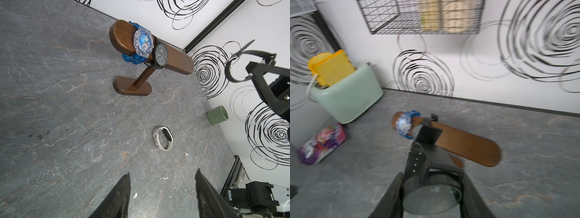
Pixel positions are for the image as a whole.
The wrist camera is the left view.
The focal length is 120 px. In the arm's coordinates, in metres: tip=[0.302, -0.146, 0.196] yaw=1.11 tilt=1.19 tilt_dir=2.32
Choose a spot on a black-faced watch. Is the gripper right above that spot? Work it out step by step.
Black-faced watch: pixel (160, 54)
Going straight down, the gripper lands at: (90, 188)
Error right in the picture ≈ 0.025 m
Error up in the picture ≈ 0.213 m
Picture right, in the arm's axes = (cos(yaw), sin(yaw)) = (cos(1.11), sin(1.11)) = (0.445, 0.896)
Picture up, in the arm's axes = (-sin(yaw), cos(yaw)) = (-0.896, 0.445)
Move = error right × picture right + error up × picture up = 0.025 × (0.445, 0.896) + 0.213 × (-0.896, 0.445) = (-0.180, 0.117) m
New position = tip + move = (0.302, -0.146) + (-0.180, 0.117) = (0.122, -0.029) m
Distance to move = √((-0.180)² + 0.117²) = 0.215 m
Lined up (within 0.02 m)? 0.215 ≥ 0.02, so no
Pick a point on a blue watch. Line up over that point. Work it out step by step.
Blue watch: pixel (143, 42)
Going straight down, the gripper lands at: (90, 188)
Error right in the picture ≈ -0.020 m (measured in the arm's xy plane; from this camera angle, the point appears right of the landing spot)
Error up in the picture ≈ 0.193 m
Picture right, in the arm's axes = (cos(yaw), sin(yaw)) = (cos(1.11), sin(1.11)) = (0.445, 0.896)
Picture up, in the arm's axes = (-sin(yaw), cos(yaw)) = (-0.896, 0.445)
Move = error right × picture right + error up × picture up = -0.020 × (0.445, 0.896) + 0.193 × (-0.896, 0.445) = (-0.182, 0.068) m
New position = tip + move = (0.302, -0.146) + (-0.182, 0.068) = (0.120, -0.078) m
Distance to move = √((-0.182)² + 0.068²) = 0.194 m
Lined up already (within 0.02 m)? 0.194 ≥ 0.02, so no
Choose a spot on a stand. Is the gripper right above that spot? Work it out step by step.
Stand: pixel (177, 61)
Going straight down, the gripper lands at: (90, 188)
Error right in the picture ≈ 0.083 m
Error up in the picture ≈ 0.250 m
Picture right, in the arm's axes = (cos(yaw), sin(yaw)) = (cos(1.11), sin(1.11)) = (0.445, 0.896)
Picture up, in the arm's axes = (-sin(yaw), cos(yaw)) = (-0.896, 0.445)
Move = error right × picture right + error up × picture up = 0.083 × (0.445, 0.896) + 0.250 × (-0.896, 0.445) = (-0.187, 0.186) m
New position = tip + move = (0.302, -0.146) + (-0.187, 0.186) = (0.115, 0.040) m
Distance to move = √((-0.187)² + 0.186²) = 0.264 m
Lined up (within 0.02 m)? 0.264 ≥ 0.02, so no
